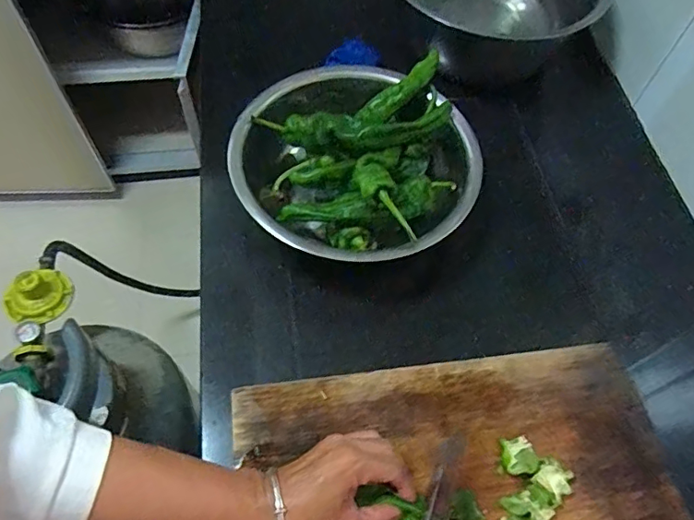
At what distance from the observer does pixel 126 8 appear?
113.3cm

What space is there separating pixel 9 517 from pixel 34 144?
1.29 meters

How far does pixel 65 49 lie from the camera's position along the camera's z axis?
1155mm

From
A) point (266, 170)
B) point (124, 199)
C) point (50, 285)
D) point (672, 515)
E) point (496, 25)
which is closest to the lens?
point (672, 515)

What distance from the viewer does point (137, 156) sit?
1471mm

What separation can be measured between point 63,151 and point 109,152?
11.3 centimetres

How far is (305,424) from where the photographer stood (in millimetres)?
468

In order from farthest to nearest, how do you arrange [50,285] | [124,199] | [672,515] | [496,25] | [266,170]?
[124,199], [496,25], [50,285], [266,170], [672,515]

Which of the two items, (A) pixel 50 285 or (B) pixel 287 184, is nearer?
(B) pixel 287 184

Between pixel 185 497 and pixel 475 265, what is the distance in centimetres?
48.9

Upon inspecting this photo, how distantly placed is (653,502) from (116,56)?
130.3 cm

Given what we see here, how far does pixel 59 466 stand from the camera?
1.059 ft

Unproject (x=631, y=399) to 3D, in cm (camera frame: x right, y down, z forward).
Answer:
(27.3, 13.4, 50.0)

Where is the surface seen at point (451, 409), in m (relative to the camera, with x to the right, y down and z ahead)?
(0.097, 0.138, 0.482)

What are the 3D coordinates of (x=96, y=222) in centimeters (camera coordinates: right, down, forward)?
(-72.3, -10.8, 150.5)

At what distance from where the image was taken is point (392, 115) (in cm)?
60.8

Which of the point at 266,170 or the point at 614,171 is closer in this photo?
the point at 266,170

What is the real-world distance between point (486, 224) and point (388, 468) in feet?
1.42

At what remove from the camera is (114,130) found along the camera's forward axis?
142.4 cm

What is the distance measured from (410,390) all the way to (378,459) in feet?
0.34

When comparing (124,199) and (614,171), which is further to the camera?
(124,199)

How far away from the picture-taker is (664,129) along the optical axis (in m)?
0.67

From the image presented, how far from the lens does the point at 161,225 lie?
1.53m
